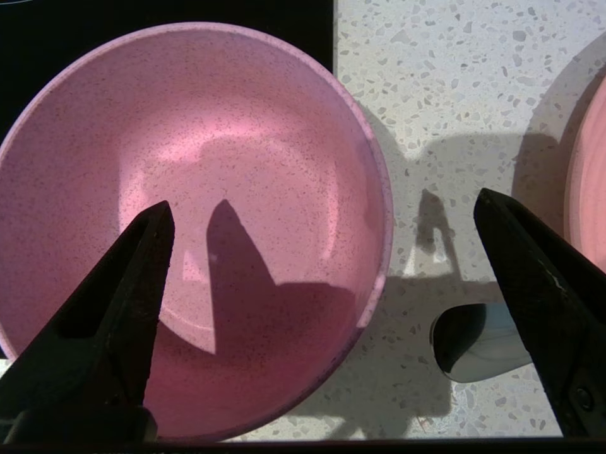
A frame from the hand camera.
Depth comparison of the spot at pixel (31, 132) and the spot at pixel (9, 65): the farther is the spot at pixel (9, 65).
A string stretched from the spot at pixel (291, 268) to the empty pink bowl at (235, 127) would measure 5.8 cm.
A string stretched from the spot at pixel (9, 65) to the spot at pixel (283, 141) would measure 13.8 cm.
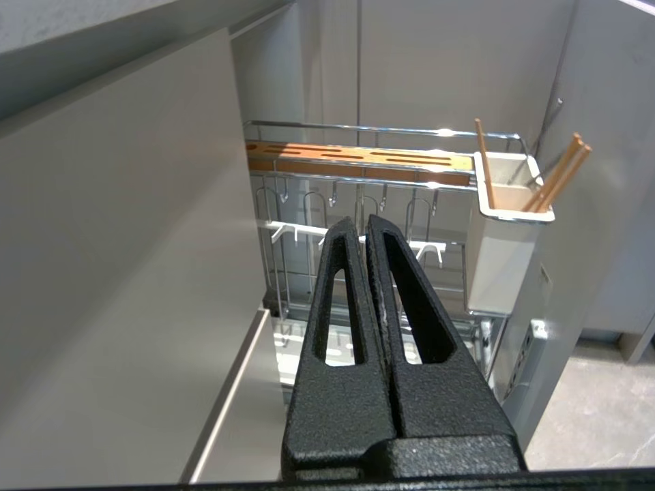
Depth comparison of the spot at pixel (237, 331) and the spot at pixel (68, 176): the farther is the spot at pixel (237, 331).
A string stretched from the spot at pixel (174, 136) to the spot at pixel (598, 253) would measure 43.5 cm.
A string stretched from the spot at pixel (68, 176) to the spot at pixel (75, 201) would measure 1.4 cm.
